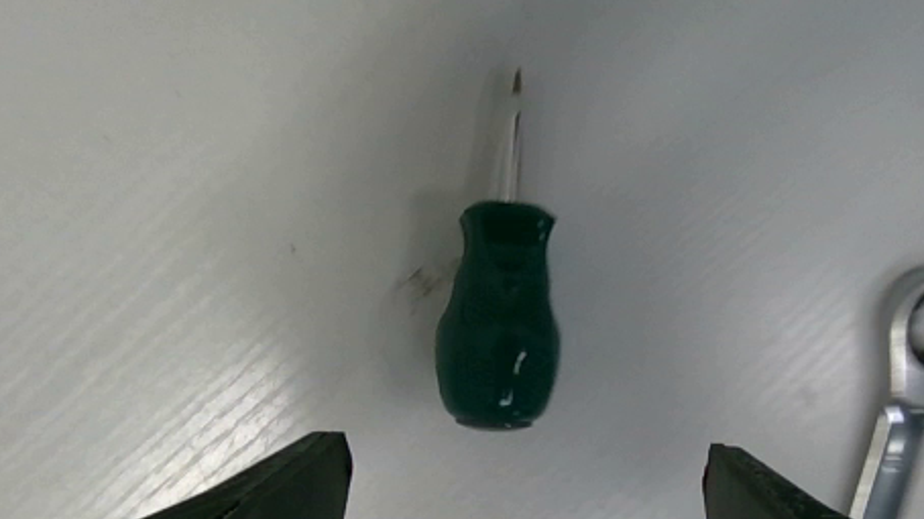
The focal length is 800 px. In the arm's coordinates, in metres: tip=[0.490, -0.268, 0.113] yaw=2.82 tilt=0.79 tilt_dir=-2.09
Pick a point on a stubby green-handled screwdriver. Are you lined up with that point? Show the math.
Stubby green-handled screwdriver: pixel (497, 332)
Spot straight below the gripper: (484, 405)
Gap right in the picture ≈ 0.004 m
Gap up in the picture ≈ 0.019 m
Picture right, in the arm's axes = (cos(yaw), sin(yaw)) = (cos(2.82), sin(2.82)) = (-0.949, 0.316)
Picture up, in the arm's axes = (-sin(yaw), cos(yaw)) = (-0.316, -0.949)
Move = gap right · picture right + gap up · picture up = 0.004 · (-0.949, 0.316) + 0.019 · (-0.316, -0.949) = (-0.010, -0.017) m
Target = tip + move = (0.490, -0.268) + (-0.010, -0.017) = (0.480, -0.285) m
Distance to move = √((-0.010)² + (-0.017)²) = 0.01972 m
Lined up (within 0.02 m)? 0.01972 < 0.02, so yes
